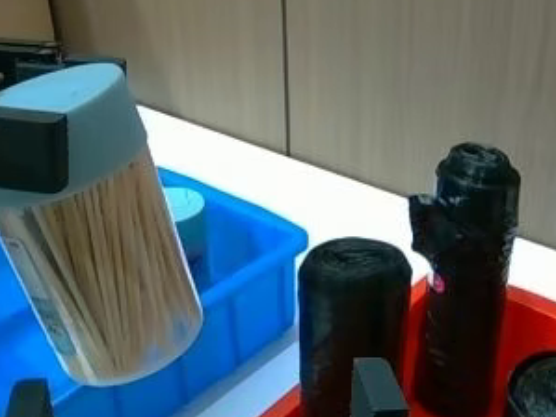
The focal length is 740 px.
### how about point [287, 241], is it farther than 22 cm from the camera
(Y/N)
Y

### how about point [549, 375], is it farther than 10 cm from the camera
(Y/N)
Y

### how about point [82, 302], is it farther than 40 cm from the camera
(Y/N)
N

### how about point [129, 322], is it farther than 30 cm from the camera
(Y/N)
N

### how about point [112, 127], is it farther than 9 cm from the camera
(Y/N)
Y

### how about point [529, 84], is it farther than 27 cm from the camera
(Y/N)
Y

